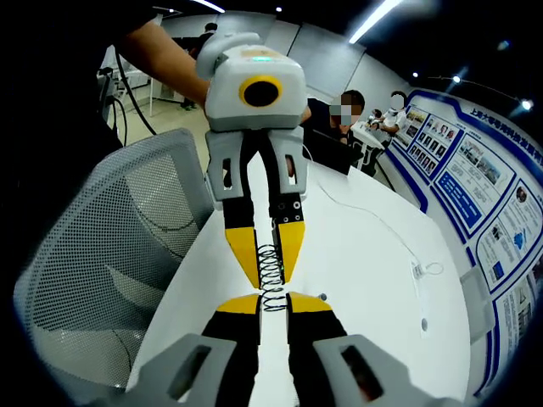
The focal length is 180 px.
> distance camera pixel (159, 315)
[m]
Approx. 0.172m.
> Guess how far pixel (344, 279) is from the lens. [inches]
Approx. 12.6in.
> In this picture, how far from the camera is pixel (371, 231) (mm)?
Approx. 465mm.
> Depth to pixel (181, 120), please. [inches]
Approx. 88.7in.
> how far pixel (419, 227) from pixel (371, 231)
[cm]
Approx. 44.3cm.
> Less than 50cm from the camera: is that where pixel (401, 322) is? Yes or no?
Yes.
